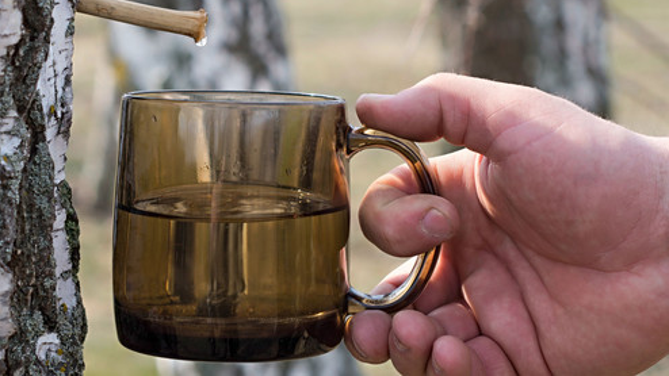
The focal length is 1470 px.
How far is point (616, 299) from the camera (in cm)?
56.8
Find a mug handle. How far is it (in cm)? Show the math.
Position in the image: (423, 259)
Opposite edges: (393, 135), (398, 309)
Span in the image = √((398 − 393)² + (309 − 135)²) = 174 px
Physical span ≈ 6.3 cm
Distance from the camera = focal length × physical span / span in the image = 1470 × 6.3 / 174 = 53.2 cm
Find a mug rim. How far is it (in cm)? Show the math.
Position in the image: (234, 98)
Opposite edges: (123, 95), (343, 100)
Span in the image = √((343 − 123)² + (100 − 95)²) = 220 px
Physical span ≈ 7.7 cm
Distance from the camera = focal length × physical span / span in the image = 1470 × 7.7 / 220 = 51.5 cm
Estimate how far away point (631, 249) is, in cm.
56.6
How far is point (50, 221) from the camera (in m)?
0.461
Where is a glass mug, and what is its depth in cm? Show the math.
Position in the image: (241, 223)
Opposite edges: (149, 353), (331, 99)
Span in the image = √((331 − 149)² + (353 − 99)²) = 312 px
Physical span ≈ 10.1 cm
Distance from the camera = focal length × physical span / span in the image = 1470 × 10.1 / 312 = 47.6 cm
